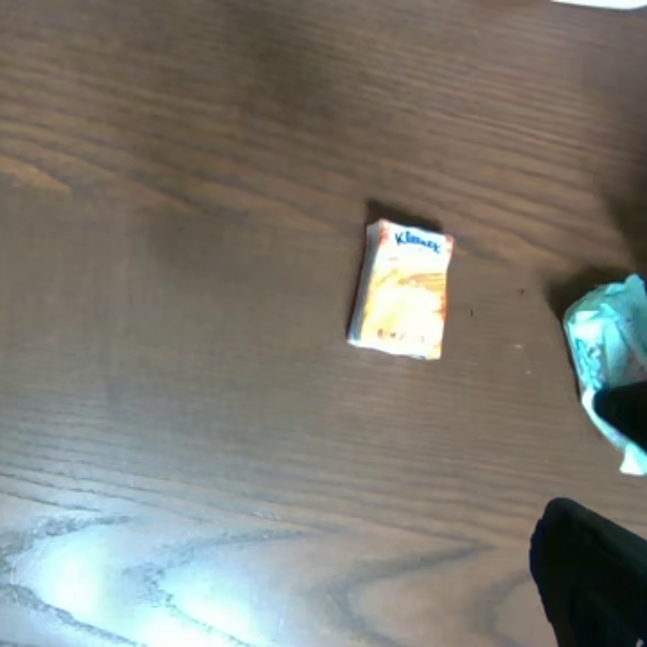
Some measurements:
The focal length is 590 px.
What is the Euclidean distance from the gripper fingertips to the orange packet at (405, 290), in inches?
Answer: 10.2 inches
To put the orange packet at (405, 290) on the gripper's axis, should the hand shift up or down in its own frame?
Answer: down
